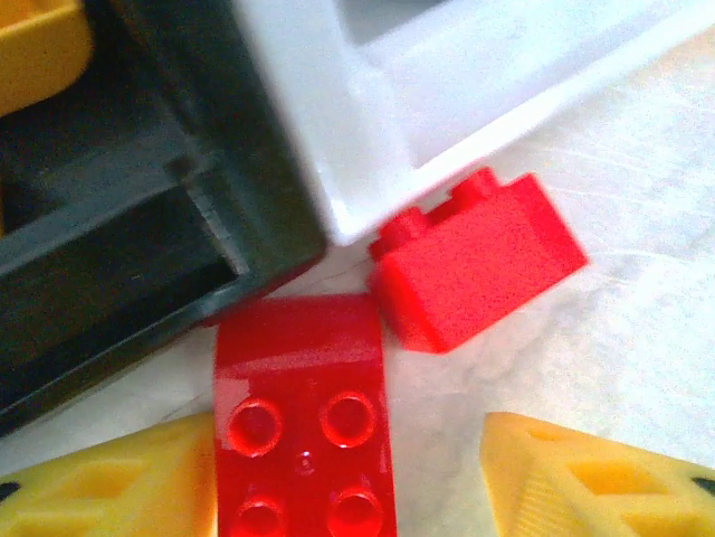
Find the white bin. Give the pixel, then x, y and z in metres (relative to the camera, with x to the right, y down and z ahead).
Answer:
(335, 123), at (-0.002, -0.019, 0.058)

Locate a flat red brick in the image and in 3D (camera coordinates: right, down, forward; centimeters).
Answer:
(305, 425), at (-0.8, 2.6, 7.3)

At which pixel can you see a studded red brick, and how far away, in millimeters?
(475, 269), 74 millimeters

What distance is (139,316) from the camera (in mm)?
63

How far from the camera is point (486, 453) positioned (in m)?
0.09

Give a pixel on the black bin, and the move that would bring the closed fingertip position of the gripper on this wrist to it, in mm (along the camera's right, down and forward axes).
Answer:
(113, 223), offset (-32, -41, -36)

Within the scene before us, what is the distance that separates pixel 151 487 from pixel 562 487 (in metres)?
0.06

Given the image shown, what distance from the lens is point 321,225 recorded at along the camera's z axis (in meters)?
0.07

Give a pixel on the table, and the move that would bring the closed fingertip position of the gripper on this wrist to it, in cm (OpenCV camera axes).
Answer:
[626,369], offset (6.6, -1.1, 1.3)

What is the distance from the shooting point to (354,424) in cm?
7.4

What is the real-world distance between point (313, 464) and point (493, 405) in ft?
0.16

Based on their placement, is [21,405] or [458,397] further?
[458,397]

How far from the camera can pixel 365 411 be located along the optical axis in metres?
0.07

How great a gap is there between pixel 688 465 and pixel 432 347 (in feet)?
0.14

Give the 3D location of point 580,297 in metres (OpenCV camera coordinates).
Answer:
(0.056, 0.007, 0.107)

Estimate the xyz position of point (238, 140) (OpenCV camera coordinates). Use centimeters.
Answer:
(-1.4, -1.6, 5.5)

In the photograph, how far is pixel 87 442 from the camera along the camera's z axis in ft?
0.30

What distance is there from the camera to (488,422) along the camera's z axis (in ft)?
0.29

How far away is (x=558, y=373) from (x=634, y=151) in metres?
0.06

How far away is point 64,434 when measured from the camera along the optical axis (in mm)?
92

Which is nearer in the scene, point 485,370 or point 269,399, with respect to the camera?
point 269,399
